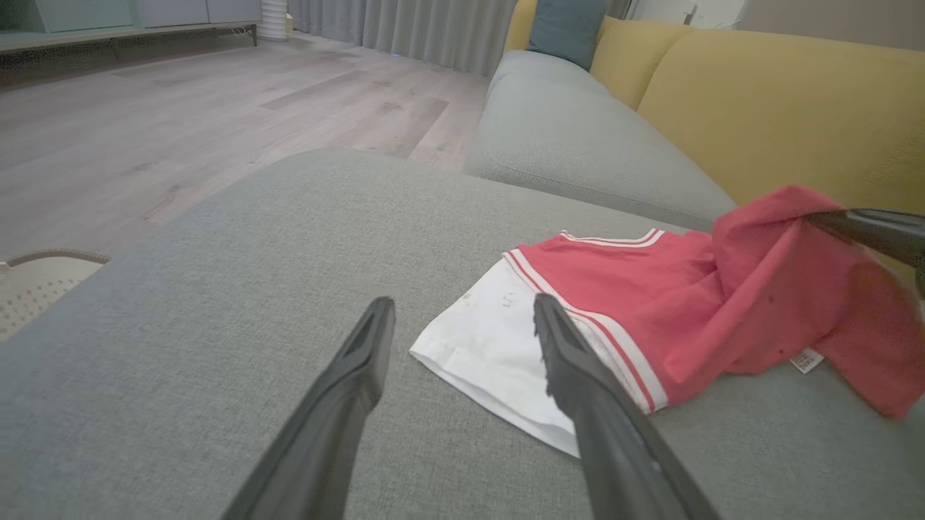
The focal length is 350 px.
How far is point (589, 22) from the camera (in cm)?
228.8
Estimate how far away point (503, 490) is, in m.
0.171
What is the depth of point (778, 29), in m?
1.176
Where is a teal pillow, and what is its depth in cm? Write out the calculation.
Position in the image: (566, 22)
Endpoints: (534, 18), (596, 35)
Apparent size = √((596 − 534)² + (35 − 18)²) = 64 px
Real size ≈ 43.0 cm
Depth = focal length × real size / apparent size = 350 × 43.0 / 64 = 235.2 cm
